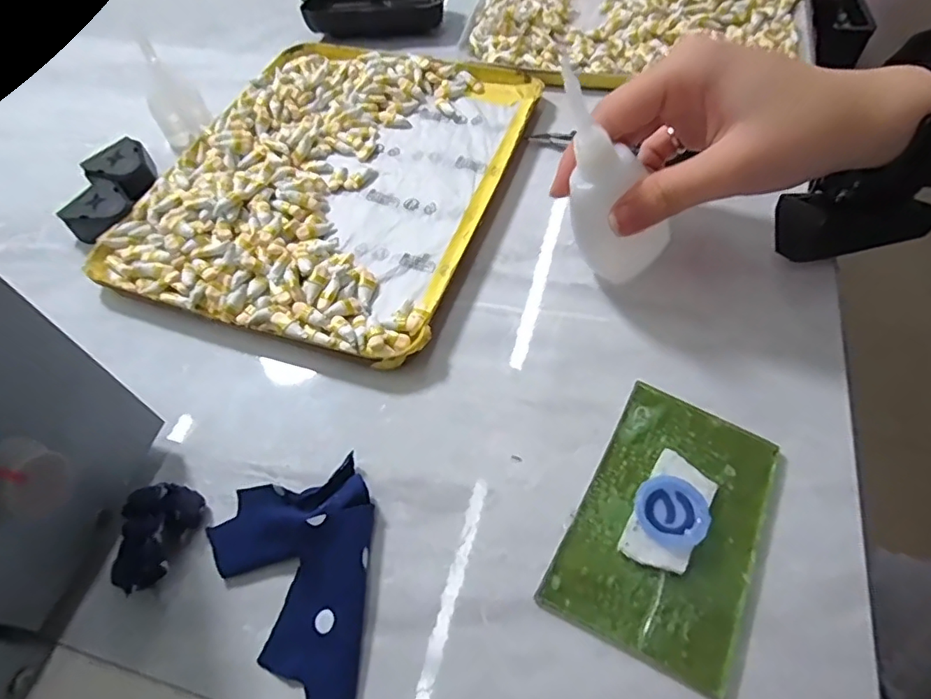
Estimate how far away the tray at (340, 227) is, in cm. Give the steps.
Edges: (98, 238), (431, 337)
Actual span ≈ 21.3 cm
Span in pixels = √((431 − 98)² + (337 − 238)²) = 347 px
Focal length ≈ 550 px
Distance from the camera = focal length × actual span ÷ span in pixels = 550 × 21.3 ÷ 347 = 33.8 cm
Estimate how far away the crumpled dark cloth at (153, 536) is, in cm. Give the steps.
Edges: (184, 485), (113, 585)
Actual span ≈ 4.9 cm
Span in pixels = √((184 − 113)² + (585 − 485)²) = 123 px
Distance from the camera = focal length × actual span ÷ span in pixels = 550 × 4.9 ÷ 123 = 21.9 cm
